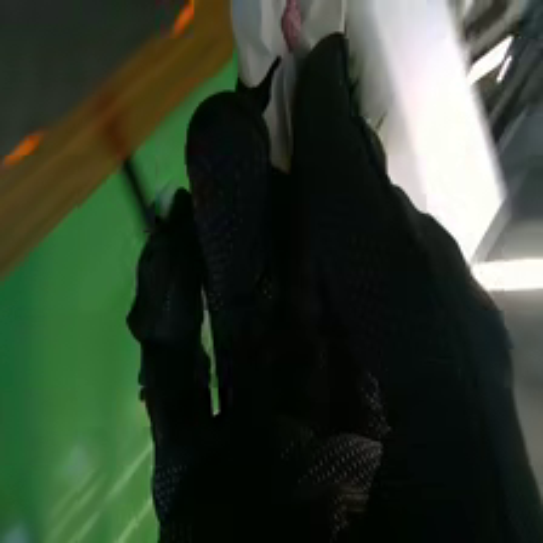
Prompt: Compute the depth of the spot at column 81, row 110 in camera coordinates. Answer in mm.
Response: Around 236 mm.

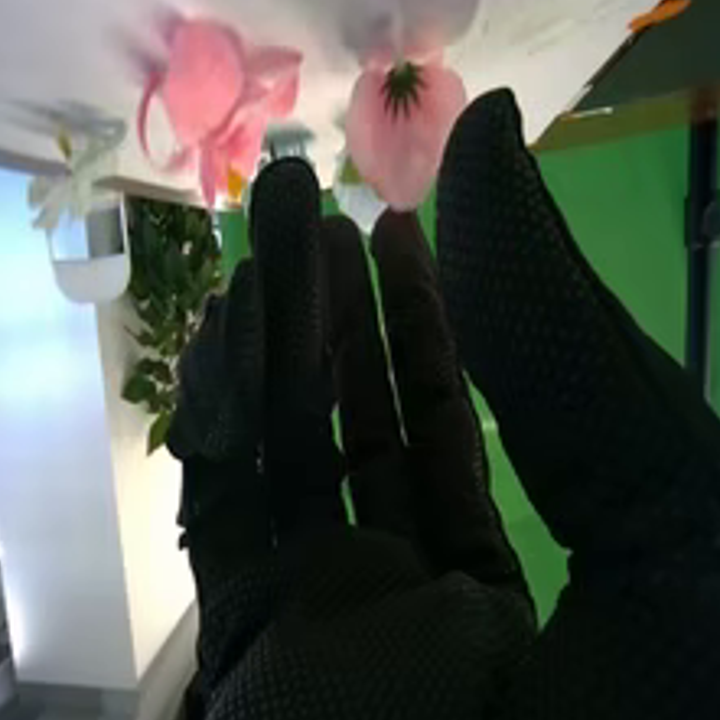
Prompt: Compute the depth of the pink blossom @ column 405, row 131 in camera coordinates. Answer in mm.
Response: Around 131 mm.

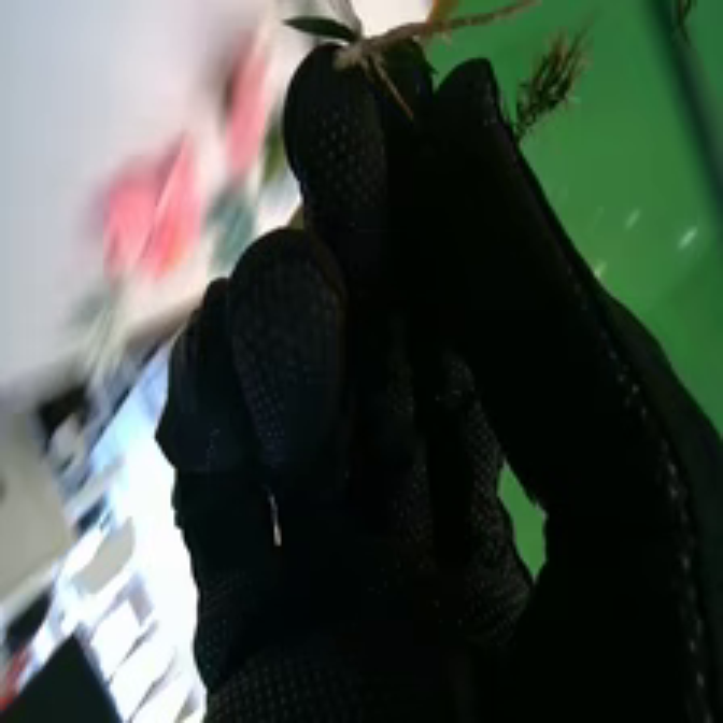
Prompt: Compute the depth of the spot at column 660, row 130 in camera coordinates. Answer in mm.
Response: Around 407 mm.

